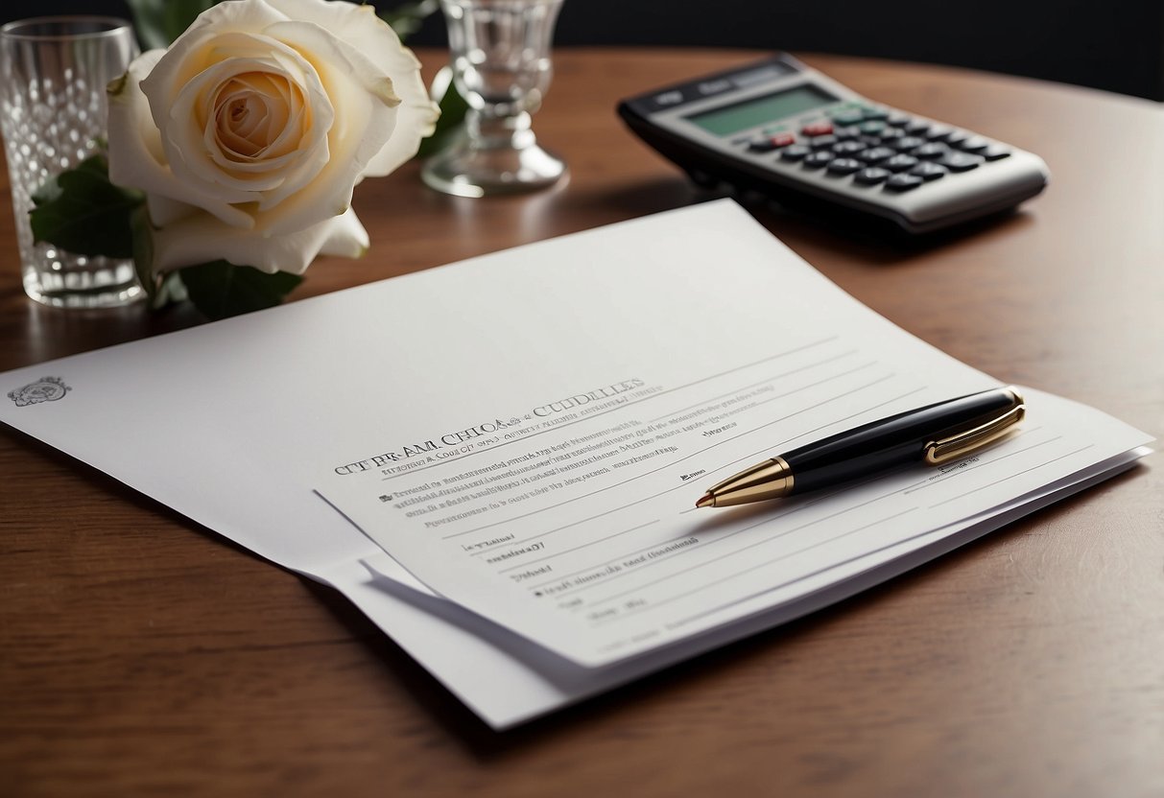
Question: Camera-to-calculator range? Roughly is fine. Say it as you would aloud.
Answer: Twenty-seven inches

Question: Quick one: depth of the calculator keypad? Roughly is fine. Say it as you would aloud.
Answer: Twenty-seven inches

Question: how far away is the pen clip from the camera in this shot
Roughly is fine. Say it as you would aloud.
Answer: Twenty inches

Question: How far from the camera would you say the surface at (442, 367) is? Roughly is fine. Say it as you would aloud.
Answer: Twenty-one inches

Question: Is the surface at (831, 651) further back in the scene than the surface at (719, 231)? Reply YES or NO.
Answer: NO

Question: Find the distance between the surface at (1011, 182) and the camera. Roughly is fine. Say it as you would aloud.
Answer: Twenty-seven inches

